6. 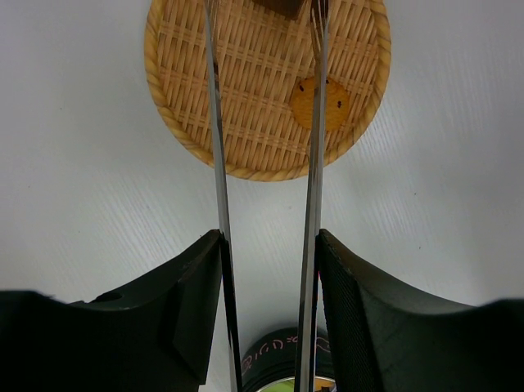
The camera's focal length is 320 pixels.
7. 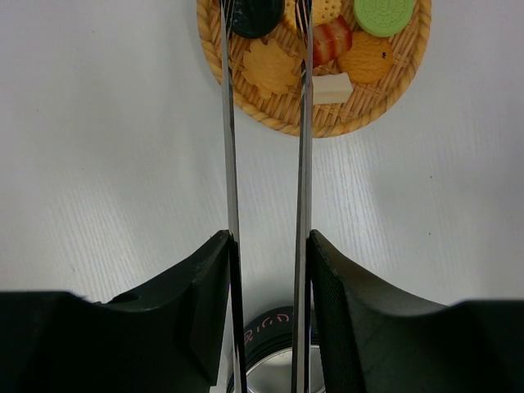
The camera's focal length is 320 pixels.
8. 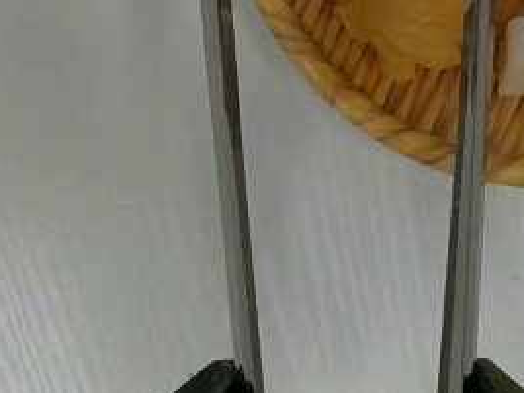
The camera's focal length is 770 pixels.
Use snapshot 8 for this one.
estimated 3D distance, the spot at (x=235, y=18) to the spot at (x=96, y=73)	46 mm
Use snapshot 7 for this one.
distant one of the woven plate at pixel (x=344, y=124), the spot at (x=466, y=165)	the spot at (x=466, y=165)
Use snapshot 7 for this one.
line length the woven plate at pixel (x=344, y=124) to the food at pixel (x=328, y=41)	62 mm
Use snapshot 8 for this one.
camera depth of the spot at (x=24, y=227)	253 mm
